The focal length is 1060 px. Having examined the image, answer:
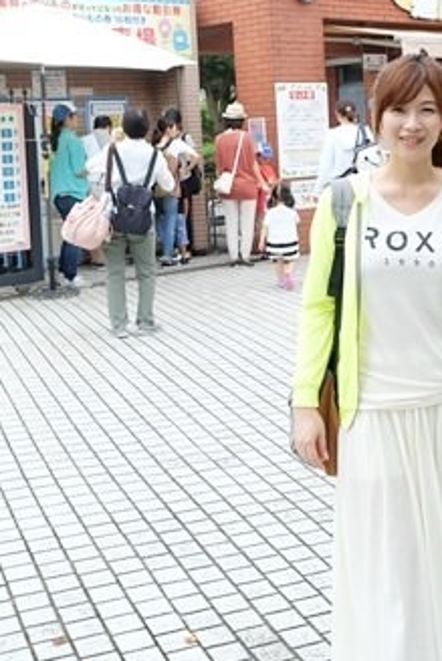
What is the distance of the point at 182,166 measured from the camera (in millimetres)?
11849

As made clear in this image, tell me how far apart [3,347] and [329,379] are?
6062mm

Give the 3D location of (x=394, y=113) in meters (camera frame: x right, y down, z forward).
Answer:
(0.43, -0.54, 2.56)

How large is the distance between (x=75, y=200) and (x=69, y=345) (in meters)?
2.91

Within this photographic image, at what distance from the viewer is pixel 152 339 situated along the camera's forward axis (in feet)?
27.9

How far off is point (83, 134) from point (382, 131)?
33.5 ft

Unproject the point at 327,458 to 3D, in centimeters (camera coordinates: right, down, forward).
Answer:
(28, 33, 280)

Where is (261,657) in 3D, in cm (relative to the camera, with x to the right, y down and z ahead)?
(13, 103, 351)

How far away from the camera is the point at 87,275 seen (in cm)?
1217

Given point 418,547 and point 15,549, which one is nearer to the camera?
point 418,547

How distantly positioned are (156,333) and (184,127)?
4.66m

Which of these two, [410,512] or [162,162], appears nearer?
[410,512]

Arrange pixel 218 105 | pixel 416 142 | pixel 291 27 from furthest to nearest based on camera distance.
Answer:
pixel 218 105 > pixel 291 27 > pixel 416 142

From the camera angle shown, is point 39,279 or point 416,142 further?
point 39,279

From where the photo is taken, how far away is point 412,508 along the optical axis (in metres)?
2.61

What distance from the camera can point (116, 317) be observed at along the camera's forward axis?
28.5ft

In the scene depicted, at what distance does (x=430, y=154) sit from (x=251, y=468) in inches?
118

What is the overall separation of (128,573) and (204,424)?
2.00 m

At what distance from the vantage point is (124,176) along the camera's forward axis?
8140 millimetres

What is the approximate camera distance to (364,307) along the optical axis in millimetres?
2642

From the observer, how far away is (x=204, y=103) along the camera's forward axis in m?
25.6

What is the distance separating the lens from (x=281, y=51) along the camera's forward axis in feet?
40.0

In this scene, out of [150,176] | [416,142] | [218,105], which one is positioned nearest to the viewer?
[416,142]
